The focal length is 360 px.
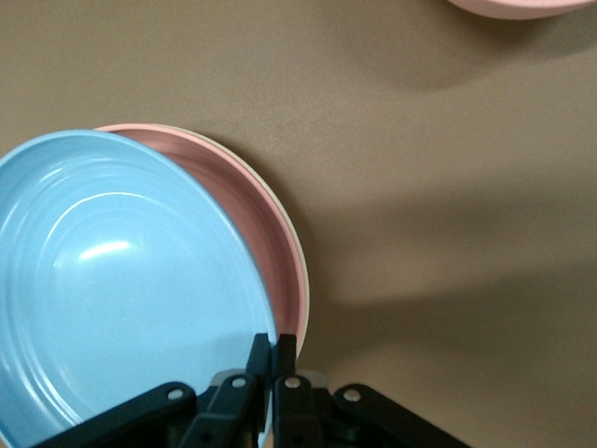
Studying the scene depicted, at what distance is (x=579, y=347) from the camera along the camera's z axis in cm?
20.6

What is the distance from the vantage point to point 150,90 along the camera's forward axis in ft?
0.76

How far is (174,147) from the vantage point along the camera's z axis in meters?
0.21

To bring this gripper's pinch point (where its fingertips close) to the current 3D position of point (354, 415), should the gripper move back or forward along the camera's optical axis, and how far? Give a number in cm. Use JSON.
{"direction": "back", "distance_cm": 6.3}

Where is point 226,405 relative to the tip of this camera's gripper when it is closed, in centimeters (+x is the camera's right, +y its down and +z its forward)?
(-1.1, -0.7, -5.8)

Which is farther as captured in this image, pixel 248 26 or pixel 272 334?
pixel 248 26

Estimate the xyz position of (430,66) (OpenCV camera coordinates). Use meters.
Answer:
(0.072, -0.088, 0.198)

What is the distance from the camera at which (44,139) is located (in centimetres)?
14.5

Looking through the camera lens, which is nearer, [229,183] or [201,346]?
[201,346]

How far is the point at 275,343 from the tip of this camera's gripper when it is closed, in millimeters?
18

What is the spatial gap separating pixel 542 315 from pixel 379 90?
0.528 ft

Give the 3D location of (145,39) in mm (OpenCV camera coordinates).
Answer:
(-99, -119, 228)

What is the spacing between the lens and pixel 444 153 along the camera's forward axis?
8.06 inches

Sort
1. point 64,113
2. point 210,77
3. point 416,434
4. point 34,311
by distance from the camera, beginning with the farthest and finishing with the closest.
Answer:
point 64,113 > point 210,77 > point 34,311 > point 416,434

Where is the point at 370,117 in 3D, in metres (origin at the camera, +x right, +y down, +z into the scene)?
(0.041, -0.063, 0.209)

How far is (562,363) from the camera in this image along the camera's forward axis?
8.20 inches

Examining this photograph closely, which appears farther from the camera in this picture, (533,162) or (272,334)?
(533,162)

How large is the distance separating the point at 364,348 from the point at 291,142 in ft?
0.45

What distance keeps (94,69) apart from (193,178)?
155mm

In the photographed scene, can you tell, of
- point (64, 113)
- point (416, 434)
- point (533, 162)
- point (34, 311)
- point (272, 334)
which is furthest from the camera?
point (64, 113)

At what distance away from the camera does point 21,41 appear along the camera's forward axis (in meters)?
0.24

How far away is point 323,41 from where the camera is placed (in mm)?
207

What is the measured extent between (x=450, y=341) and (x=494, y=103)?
140mm

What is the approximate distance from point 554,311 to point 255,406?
184 mm

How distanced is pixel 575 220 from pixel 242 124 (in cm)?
19.9

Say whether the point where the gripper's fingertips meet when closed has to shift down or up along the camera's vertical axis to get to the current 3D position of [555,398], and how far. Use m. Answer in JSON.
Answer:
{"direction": "down", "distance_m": 0.042}

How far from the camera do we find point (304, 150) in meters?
0.22
